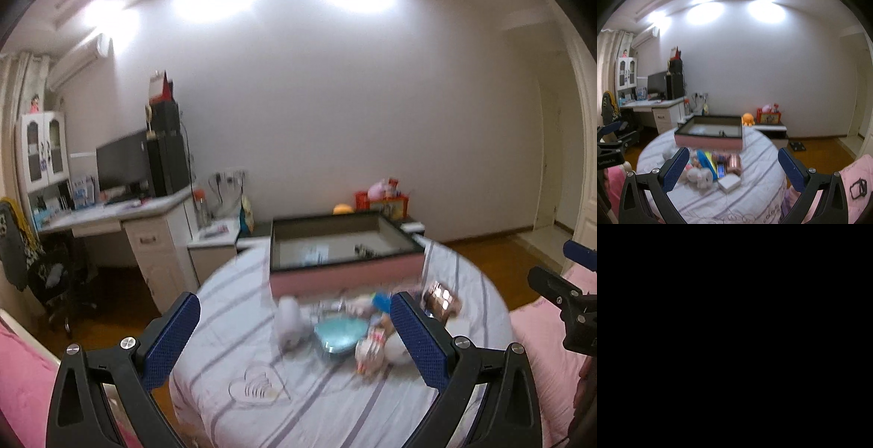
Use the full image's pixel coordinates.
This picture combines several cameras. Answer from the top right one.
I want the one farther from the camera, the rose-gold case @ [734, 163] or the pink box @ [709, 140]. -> The pink box
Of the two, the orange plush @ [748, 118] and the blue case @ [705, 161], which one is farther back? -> The orange plush
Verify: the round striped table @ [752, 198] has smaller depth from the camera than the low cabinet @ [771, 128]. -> Yes
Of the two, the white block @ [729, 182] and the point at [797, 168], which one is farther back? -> The white block @ [729, 182]
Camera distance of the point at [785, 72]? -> 135.8 cm
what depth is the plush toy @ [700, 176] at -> 21.1 cm
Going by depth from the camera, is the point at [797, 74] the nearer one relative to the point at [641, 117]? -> Yes
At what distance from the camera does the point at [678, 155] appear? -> 8.4 cm
